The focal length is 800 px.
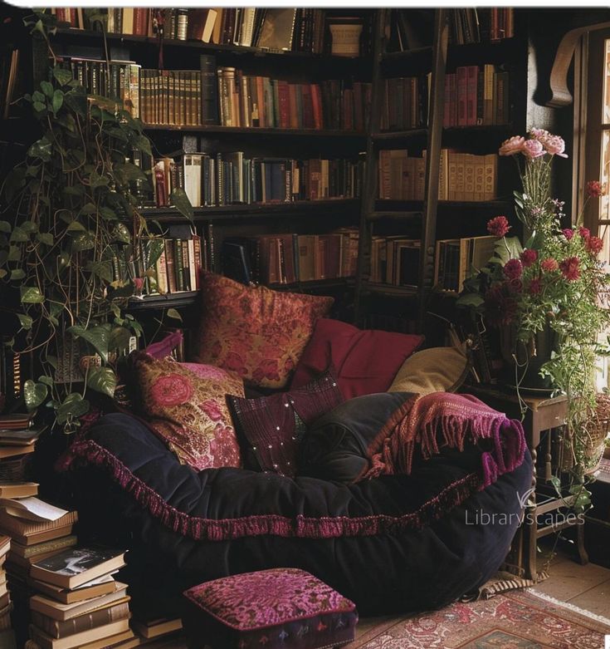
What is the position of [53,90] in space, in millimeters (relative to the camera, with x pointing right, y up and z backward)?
(-913, 849, -2914)

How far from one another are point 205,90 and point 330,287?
118 centimetres

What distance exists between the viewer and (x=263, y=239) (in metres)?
3.82

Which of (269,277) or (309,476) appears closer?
(309,476)

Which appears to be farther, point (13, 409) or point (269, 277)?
point (269, 277)

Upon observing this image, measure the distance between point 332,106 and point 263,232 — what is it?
2.34 feet

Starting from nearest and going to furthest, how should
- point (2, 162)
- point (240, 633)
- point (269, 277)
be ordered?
point (240, 633) < point (2, 162) < point (269, 277)

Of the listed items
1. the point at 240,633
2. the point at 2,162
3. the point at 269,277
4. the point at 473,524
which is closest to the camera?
the point at 240,633

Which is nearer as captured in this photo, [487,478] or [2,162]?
[487,478]

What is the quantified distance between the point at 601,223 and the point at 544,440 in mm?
955

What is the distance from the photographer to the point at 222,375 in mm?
3250

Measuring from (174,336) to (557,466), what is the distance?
165 centimetres

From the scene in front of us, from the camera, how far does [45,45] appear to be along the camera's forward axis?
3.03 meters

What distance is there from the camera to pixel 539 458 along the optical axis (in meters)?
3.34

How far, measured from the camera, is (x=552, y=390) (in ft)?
10.0

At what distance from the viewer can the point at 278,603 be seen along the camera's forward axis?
2.16m

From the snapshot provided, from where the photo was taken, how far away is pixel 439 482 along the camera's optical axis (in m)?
2.68

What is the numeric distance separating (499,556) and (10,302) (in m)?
2.07

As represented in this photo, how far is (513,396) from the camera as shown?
3082 millimetres

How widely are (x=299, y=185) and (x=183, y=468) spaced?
172 centimetres

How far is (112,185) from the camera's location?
3111 millimetres

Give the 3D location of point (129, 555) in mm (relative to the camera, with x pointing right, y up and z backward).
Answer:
(-573, -755, -2627)

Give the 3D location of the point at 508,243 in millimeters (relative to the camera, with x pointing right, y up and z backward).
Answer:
(786, 311, -3105)
